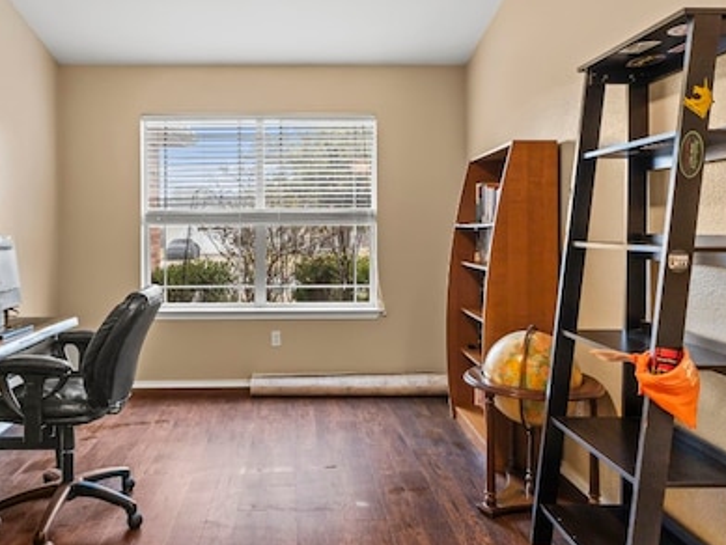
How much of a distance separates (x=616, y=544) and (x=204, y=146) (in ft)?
11.9

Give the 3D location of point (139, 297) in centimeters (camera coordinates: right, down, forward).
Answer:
(-92, 10, 243)

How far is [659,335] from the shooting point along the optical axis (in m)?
1.84

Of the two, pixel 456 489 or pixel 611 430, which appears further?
pixel 456 489

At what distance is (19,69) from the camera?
3.65 m

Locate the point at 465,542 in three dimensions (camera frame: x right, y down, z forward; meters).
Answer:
(0.39, 1.06, 2.55)

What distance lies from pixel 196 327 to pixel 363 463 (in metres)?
1.85

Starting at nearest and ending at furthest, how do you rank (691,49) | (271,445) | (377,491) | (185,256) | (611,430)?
(691,49) < (611,430) < (377,491) < (271,445) < (185,256)

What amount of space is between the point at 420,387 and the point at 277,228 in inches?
62.3

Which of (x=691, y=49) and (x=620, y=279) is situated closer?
(x=691, y=49)

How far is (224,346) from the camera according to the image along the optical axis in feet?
15.0

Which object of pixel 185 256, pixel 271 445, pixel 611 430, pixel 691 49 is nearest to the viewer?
pixel 691 49

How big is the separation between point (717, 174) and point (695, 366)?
66 cm

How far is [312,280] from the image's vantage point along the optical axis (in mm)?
4731

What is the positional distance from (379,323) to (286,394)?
88 centimetres

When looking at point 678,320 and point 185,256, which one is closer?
point 678,320

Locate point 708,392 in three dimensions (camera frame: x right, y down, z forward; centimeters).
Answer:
(109, 38, 212)

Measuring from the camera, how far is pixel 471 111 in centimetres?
457

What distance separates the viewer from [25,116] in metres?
3.76

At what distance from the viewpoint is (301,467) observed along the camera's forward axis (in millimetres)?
3221

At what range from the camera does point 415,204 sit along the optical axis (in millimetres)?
4718

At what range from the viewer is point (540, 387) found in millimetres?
2708

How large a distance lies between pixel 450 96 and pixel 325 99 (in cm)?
96
